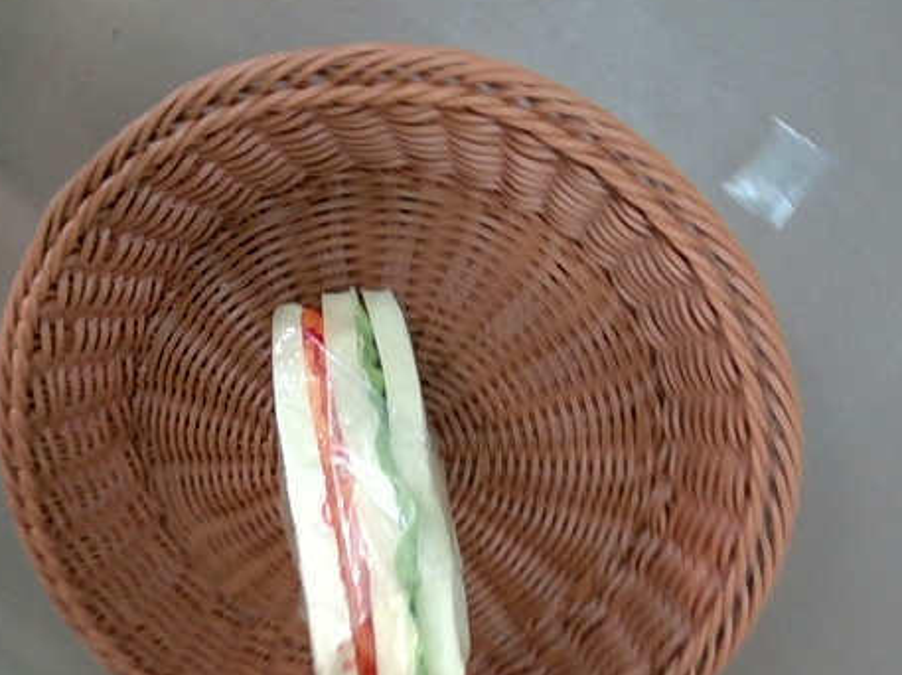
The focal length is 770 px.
Input: Figure out whether the basket near (x=636, y=295) lies left or right of the hand.
Output: Right.
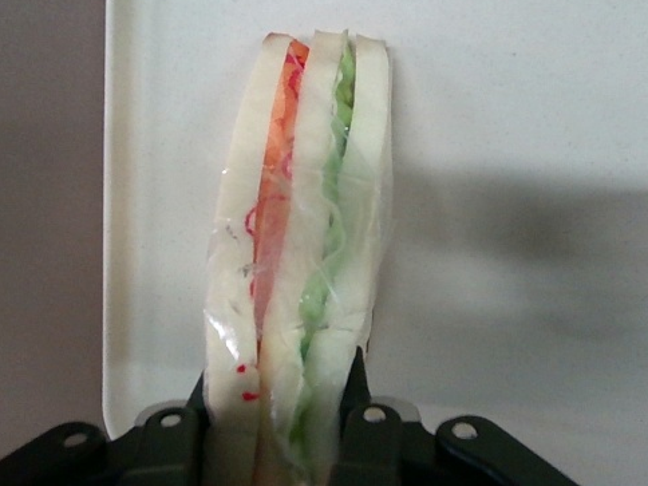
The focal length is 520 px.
Input: Figure out whether the tray near (x=532, y=55) lies left or right of the hand.
Output: Right.
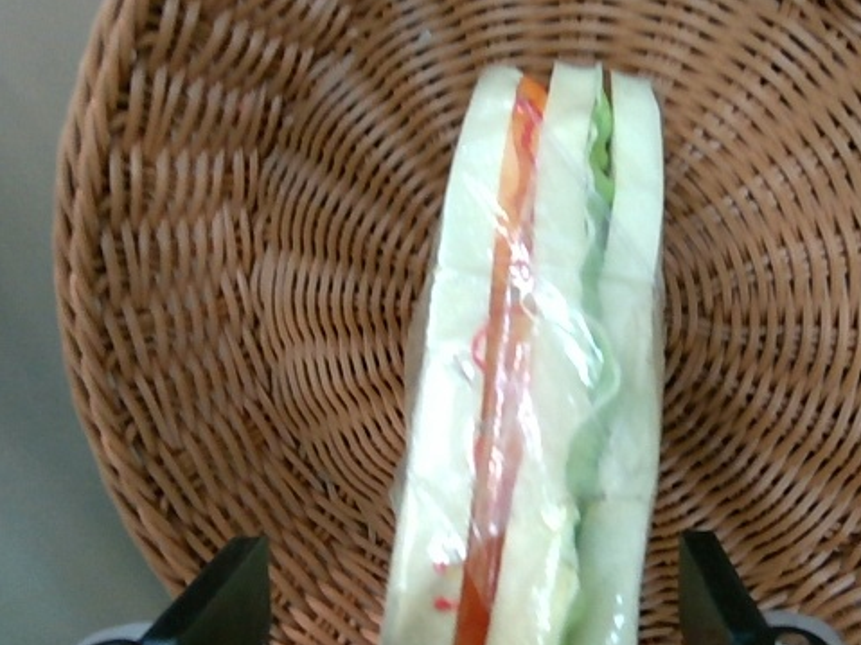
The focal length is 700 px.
Input: Figure out whether the sandwich near (x=534, y=405) lies left or right of the hand.
Output: Right.
